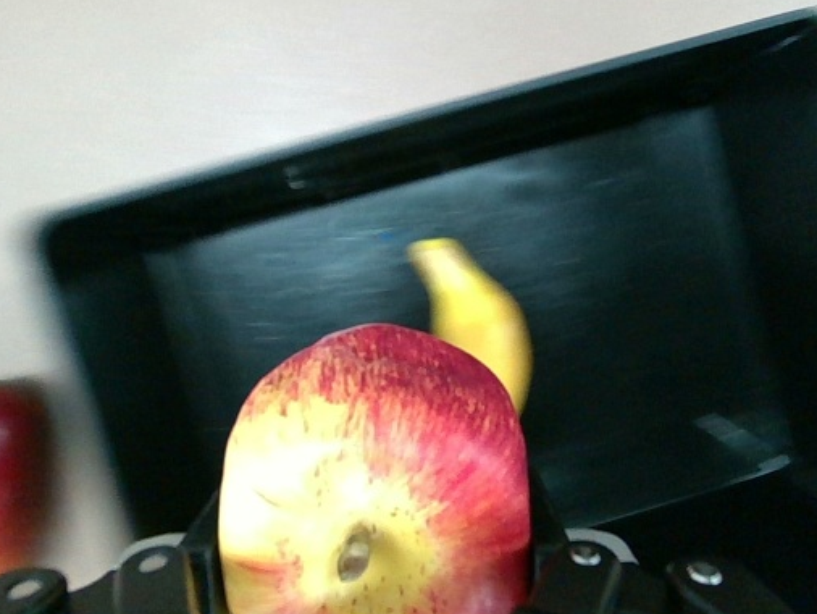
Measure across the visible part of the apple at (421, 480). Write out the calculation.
True size ≈ 5.9 cm
Edges: (223, 480), (528, 480)
Size in the image = 528 − 223 = 305 px
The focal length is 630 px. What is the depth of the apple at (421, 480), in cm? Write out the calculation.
Depth = focal length × true size / size in the image = 630 × 5.9 / 305 = 12.2 cm
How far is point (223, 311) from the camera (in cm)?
33.0
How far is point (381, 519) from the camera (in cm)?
11.2
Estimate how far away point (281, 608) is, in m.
0.11
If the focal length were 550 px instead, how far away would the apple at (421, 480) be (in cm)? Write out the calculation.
Depth = focal length × true size / size in the image = 550 × 5.9 / 305 = 10.6 cm
